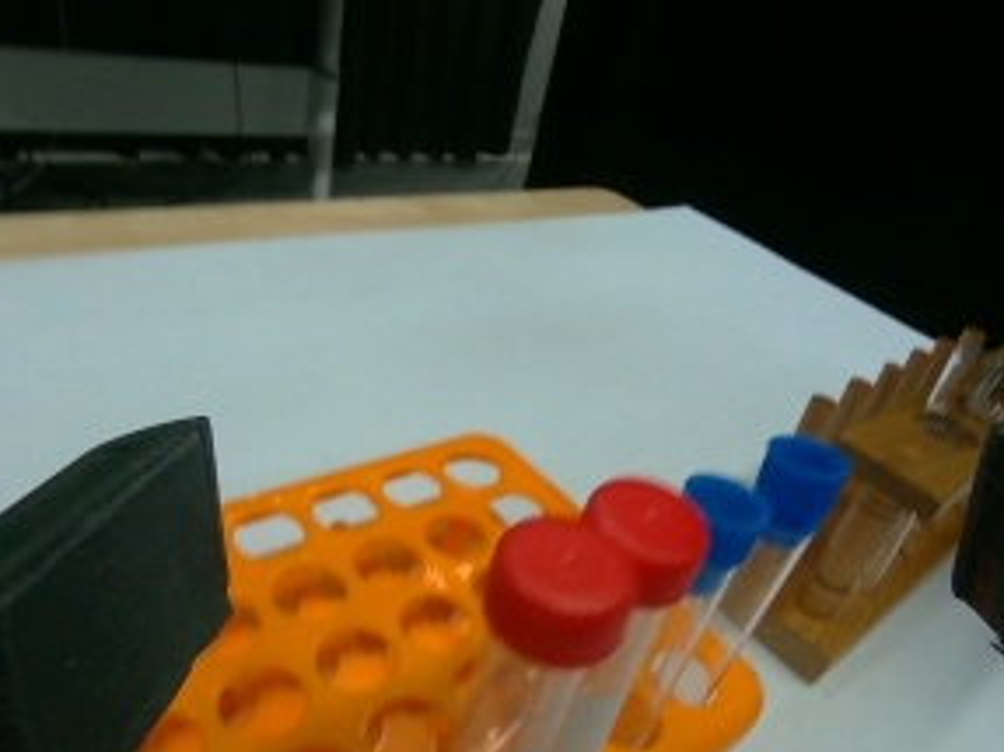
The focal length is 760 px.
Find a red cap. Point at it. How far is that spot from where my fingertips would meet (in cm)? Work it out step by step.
Where the fingertips would meet: pixel (587, 465), depth: about 11.2 cm
Red cap: pixel (561, 582), depth: about 10.1 cm
Ahead = object depth - fingertip depth = 10.1 - 11.2 = -1.1 cm
Right of the fingertips: about -0.5 cm
Down from the fingertips: about 1.5 cm
Total distance = sqrt(ahead^2 + right^2 + down^2) = sqrt((-1.1)^2 + (-0.5)^2 + 1.5^2) = 1.9 cm
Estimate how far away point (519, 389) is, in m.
0.38
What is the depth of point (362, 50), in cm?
217.1
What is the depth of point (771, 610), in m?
0.27
